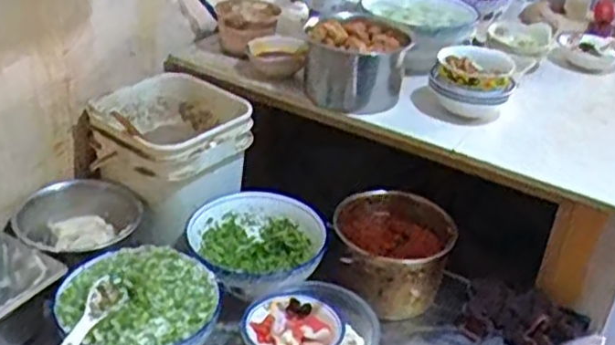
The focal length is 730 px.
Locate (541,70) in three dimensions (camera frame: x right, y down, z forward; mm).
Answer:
(405, -176, 1250)

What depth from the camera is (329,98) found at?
44.05 inches

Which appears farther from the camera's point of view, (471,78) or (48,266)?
(471,78)

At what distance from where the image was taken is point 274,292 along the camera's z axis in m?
0.976

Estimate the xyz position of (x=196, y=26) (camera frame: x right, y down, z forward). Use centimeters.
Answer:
(-19.9, -26.0, 129.8)

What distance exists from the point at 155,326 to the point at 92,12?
1.627 ft

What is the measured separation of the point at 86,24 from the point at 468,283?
0.687m

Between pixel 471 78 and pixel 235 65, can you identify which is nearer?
pixel 471 78

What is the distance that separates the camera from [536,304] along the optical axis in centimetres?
104.9

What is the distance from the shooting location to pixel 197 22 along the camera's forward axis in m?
1.292

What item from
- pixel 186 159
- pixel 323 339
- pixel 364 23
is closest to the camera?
pixel 323 339

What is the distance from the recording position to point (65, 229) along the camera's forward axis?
3.714 ft

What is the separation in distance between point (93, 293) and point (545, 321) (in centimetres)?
61.7

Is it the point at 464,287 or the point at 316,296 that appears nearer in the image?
the point at 316,296

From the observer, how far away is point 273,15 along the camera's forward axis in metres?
1.303

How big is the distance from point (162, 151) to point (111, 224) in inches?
6.78

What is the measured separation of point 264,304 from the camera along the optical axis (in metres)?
0.956

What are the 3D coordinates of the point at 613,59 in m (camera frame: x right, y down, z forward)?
(0.582, -0.215, 1.372)

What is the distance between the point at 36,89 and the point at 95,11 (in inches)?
5.81

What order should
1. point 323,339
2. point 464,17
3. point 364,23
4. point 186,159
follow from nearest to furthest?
point 323,339, point 186,159, point 364,23, point 464,17

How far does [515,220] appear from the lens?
1.108 metres

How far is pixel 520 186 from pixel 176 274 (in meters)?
0.493

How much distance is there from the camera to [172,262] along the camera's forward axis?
0.930 m
